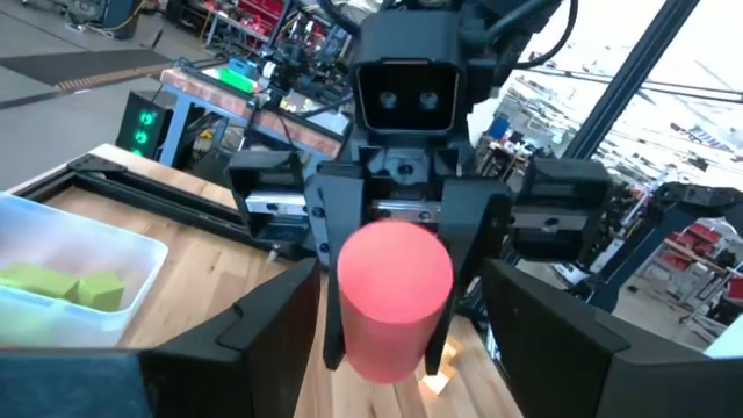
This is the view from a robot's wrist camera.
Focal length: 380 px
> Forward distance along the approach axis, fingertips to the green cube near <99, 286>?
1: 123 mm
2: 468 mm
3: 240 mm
3: 240 mm
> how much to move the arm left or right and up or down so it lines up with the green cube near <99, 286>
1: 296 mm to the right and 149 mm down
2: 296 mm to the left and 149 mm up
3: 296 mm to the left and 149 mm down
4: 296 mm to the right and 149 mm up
3: 296 mm to the left and 149 mm down
